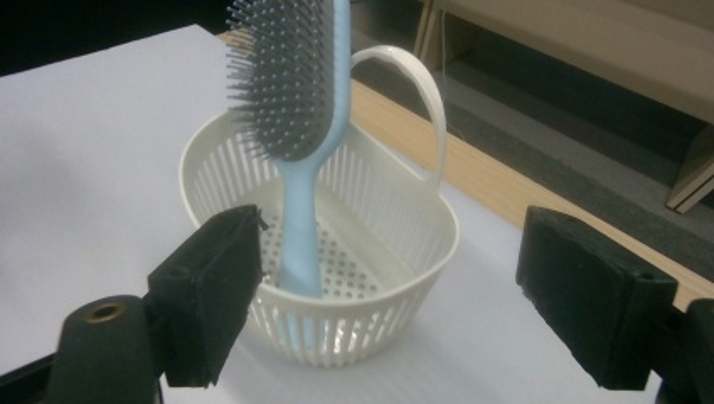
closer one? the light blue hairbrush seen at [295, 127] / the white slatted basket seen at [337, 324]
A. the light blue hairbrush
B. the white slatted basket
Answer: B. the white slatted basket
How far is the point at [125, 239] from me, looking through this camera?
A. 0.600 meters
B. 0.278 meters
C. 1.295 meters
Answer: B. 0.278 meters
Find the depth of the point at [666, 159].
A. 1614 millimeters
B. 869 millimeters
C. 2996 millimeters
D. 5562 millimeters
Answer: A. 1614 millimeters
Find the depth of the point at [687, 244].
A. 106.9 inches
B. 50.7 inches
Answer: B. 50.7 inches
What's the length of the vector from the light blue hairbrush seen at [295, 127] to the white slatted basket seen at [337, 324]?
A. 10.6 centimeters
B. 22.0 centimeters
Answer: A. 10.6 centimeters
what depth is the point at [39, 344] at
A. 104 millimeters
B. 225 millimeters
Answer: B. 225 millimeters
